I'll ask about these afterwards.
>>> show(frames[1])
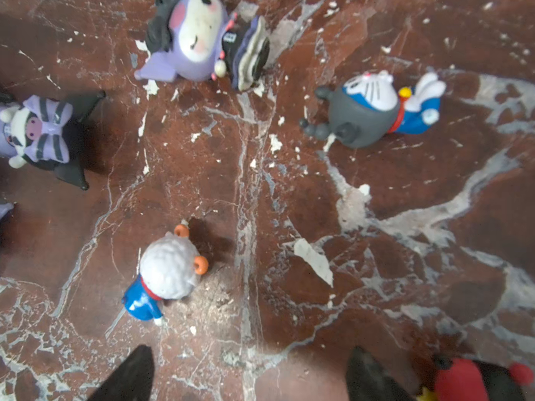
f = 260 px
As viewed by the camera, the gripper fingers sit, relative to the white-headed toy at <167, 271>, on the right.
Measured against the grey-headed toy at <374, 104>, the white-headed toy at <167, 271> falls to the left in the image.
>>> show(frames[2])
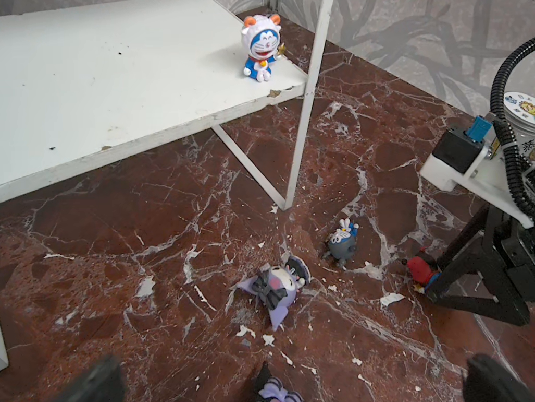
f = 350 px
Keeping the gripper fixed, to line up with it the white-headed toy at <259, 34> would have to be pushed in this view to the right.
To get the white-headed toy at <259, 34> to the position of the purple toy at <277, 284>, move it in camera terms 0.4 in to the right, 7.6 in down and 2.0 in forward.
